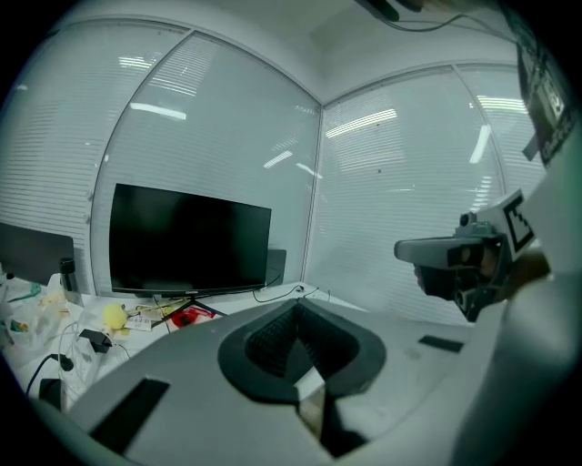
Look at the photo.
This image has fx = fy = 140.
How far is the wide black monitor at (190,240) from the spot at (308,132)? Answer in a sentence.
The wide black monitor at (190,240) and the spot at (308,132) sit about 44.5in from each other.

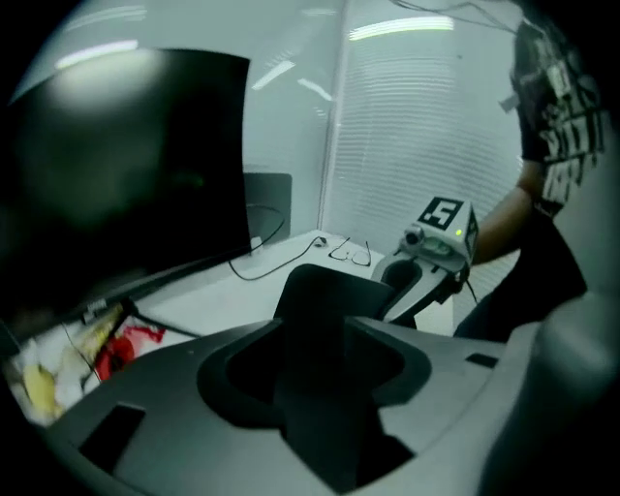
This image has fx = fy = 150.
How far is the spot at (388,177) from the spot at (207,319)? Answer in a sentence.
The spot at (388,177) and the spot at (207,319) sit about 26.3in from each other.

